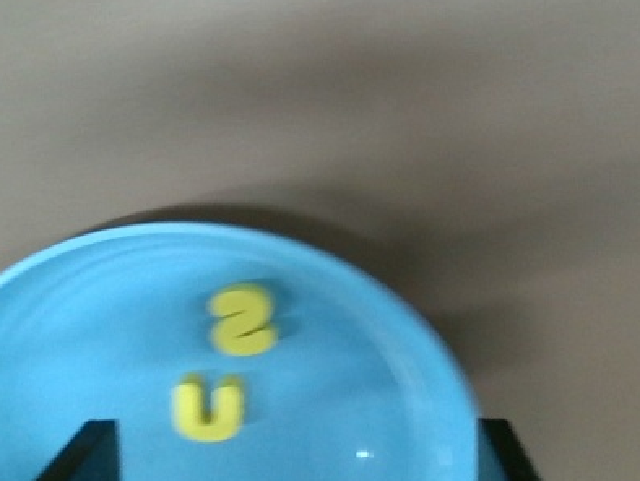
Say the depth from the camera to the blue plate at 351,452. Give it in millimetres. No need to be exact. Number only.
238

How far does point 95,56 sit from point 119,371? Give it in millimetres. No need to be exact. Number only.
110

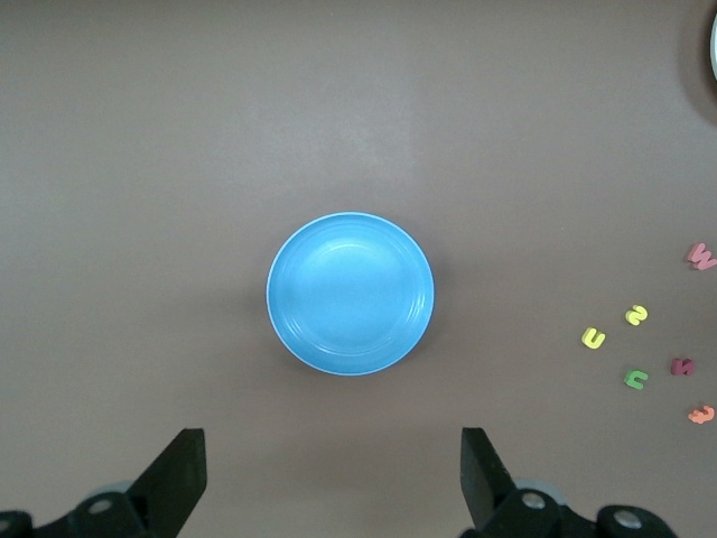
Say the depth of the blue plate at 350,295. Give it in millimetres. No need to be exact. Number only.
532

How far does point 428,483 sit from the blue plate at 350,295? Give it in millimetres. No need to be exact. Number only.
284

